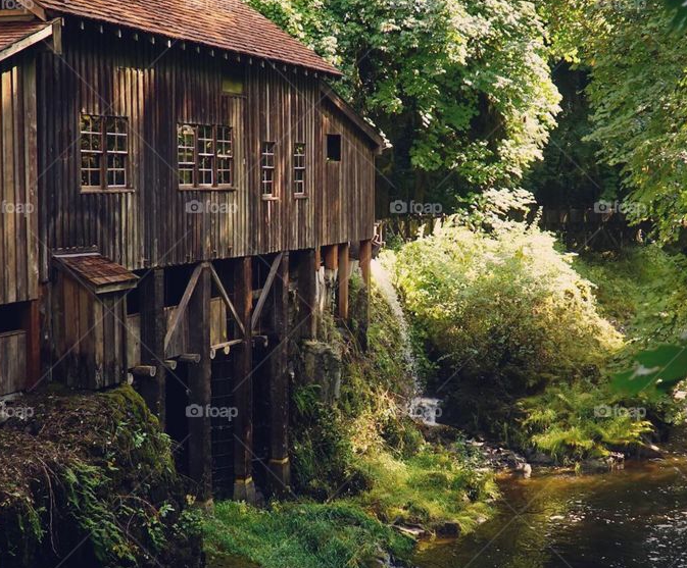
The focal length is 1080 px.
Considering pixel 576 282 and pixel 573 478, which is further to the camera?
pixel 576 282

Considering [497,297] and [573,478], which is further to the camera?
[497,297]

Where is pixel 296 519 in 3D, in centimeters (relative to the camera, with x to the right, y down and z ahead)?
(-85, 425, 1937)

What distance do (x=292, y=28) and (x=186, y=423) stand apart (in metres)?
11.6

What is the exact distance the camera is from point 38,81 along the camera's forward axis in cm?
1487

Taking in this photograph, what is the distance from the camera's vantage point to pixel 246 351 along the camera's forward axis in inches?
829

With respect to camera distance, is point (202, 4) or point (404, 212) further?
point (404, 212)

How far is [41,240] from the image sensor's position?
14.9 metres

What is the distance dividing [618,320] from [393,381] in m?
11.2

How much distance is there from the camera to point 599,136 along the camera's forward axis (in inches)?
697

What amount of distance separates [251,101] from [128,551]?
10076mm

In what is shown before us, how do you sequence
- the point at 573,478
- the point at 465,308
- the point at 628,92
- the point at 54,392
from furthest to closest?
the point at 465,308
the point at 573,478
the point at 628,92
the point at 54,392

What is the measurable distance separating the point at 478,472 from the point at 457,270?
23.8 ft

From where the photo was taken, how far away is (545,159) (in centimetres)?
4256

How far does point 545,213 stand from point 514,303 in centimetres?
1419

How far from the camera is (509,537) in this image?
2048 centimetres

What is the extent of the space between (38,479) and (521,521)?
1168 centimetres

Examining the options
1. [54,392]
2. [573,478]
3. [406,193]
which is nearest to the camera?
[54,392]

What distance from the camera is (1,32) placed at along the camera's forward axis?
14415 millimetres

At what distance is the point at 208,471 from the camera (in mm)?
19195

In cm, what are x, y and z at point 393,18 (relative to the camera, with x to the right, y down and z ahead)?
(138, -728, 2964)

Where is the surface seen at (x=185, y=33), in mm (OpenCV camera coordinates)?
(-2553, -4061, 17647)

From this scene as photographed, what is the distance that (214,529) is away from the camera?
696 inches
